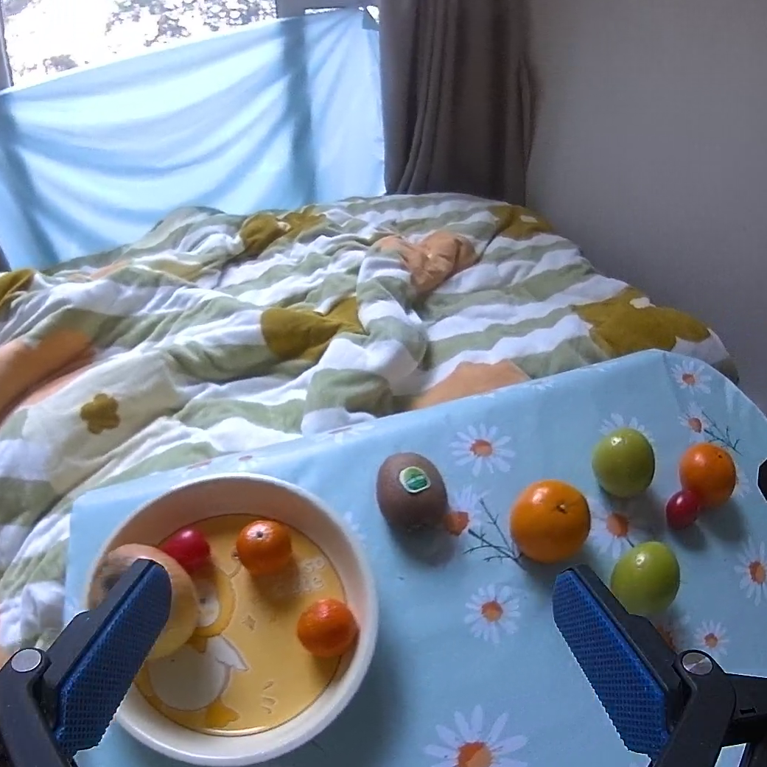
**Question:** Of the two ends of the x-interval covering the kiwi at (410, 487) and the red cherry tomato at (189, 547), which, left or right, is set by the red cherry tomato at (189, 547)?
**Answer:** Left.

**Question:** If the red cherry tomato at (189, 547) and the green apple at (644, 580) exchange spots in this image, where does the green apple sit relative to the red cherry tomato at (189, 547), right or left?
**Answer:** Left.

**Question:** If the picture were mirrored horizontally, on which side of the kiwi would the green apple show up, right or left?
**Answer:** Left.

